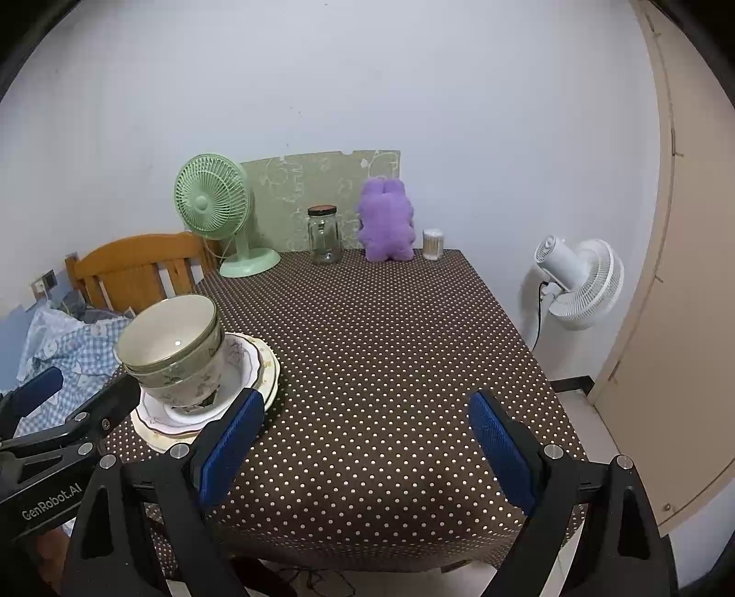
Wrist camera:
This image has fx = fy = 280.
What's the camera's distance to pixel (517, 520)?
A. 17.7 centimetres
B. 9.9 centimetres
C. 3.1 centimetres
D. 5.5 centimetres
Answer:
A.
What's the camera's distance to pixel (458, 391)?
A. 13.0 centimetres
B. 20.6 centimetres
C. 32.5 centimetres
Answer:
C.
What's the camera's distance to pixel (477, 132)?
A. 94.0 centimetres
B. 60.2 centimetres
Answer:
B.
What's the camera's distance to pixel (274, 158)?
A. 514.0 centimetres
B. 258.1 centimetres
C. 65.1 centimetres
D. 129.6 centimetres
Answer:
C.
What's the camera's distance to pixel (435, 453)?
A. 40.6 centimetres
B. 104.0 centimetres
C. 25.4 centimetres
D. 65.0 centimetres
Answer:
C.
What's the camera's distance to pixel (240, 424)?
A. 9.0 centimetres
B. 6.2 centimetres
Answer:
A.
